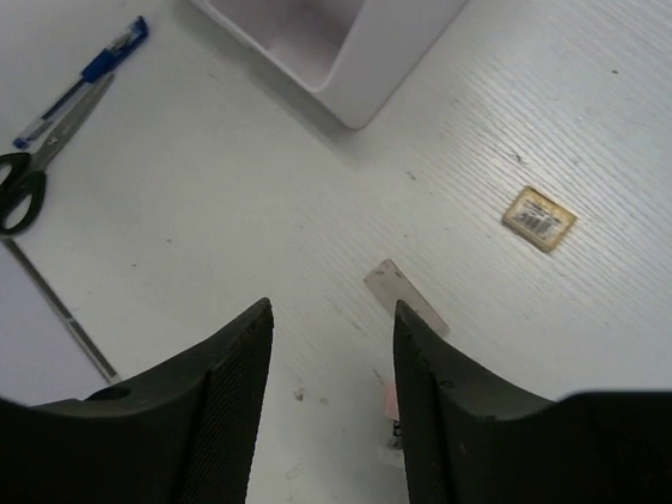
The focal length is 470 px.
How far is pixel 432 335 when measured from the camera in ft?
0.374

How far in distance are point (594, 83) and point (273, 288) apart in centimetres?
22.6

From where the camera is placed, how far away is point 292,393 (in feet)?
0.990

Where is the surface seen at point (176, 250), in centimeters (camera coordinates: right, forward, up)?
(-11.3, 33.5, 0.1)

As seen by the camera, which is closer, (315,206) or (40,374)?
(315,206)

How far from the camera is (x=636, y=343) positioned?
0.241m

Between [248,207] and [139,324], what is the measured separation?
120 millimetres

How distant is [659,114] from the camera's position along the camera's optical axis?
24.3 centimetres

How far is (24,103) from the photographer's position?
388 millimetres

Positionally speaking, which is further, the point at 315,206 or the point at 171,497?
the point at 315,206

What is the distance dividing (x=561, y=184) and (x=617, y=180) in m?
0.029

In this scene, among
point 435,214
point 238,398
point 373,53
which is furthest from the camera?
point 435,214

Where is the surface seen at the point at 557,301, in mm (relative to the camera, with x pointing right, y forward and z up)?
(123, 254, -28)

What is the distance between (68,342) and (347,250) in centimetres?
23.1

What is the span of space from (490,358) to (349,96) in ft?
0.547

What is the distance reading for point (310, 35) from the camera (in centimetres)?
30.7

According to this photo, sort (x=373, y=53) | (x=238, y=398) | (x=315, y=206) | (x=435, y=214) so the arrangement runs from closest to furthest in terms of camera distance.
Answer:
(x=238, y=398), (x=373, y=53), (x=435, y=214), (x=315, y=206)

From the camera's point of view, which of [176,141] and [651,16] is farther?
[176,141]

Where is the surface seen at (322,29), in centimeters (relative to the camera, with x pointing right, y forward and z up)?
(-0.9, 30.4, 14.4)

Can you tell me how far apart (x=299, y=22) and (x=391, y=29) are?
0.101 m

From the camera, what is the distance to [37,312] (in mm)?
370

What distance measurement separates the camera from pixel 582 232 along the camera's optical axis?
0.826 feet

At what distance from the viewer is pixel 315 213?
30.3cm
